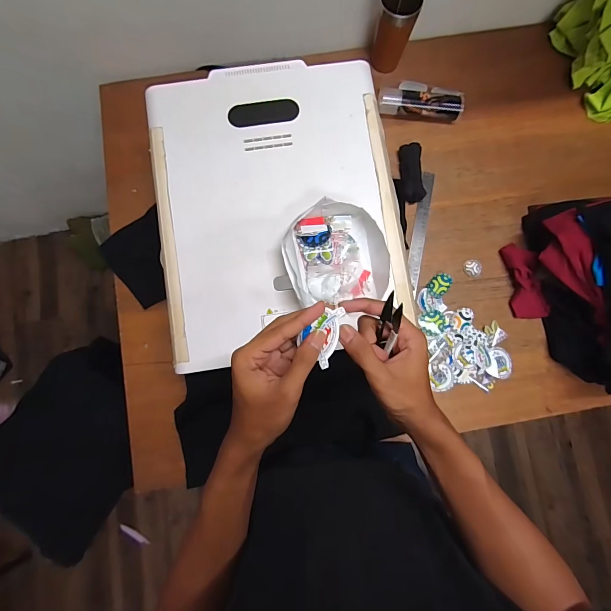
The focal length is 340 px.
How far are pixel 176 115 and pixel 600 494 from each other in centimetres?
202.1

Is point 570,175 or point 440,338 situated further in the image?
point 570,175

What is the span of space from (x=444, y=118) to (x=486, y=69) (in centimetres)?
18.2

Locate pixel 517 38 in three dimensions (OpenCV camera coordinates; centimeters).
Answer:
(50.3, -63.3, 81.8)

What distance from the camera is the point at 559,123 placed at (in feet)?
2.562

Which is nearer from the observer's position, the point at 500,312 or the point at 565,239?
the point at 565,239

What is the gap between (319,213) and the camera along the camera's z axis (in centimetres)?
54.5

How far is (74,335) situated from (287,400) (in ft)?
4.865

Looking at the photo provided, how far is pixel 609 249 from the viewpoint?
0.595m

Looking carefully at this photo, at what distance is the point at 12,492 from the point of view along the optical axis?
0.921 meters

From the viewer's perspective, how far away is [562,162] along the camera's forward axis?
79.0 centimetres

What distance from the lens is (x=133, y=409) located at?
2.235 ft

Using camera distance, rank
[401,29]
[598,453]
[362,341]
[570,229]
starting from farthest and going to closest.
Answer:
[598,453], [401,29], [570,229], [362,341]

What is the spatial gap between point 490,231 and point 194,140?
0.632 meters

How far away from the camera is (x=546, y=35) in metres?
0.827

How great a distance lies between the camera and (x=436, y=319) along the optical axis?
0.721 metres

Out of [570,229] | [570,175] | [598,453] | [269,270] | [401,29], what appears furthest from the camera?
[598,453]

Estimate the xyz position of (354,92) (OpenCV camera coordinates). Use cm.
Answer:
(8.6, -37.4, 60.6)

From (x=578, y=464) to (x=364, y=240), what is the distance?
1572mm

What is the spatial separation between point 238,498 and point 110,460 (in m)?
0.909

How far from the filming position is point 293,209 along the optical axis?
1.926ft

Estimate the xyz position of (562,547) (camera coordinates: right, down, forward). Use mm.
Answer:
(1050, 990, 1409)

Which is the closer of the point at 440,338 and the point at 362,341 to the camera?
the point at 362,341
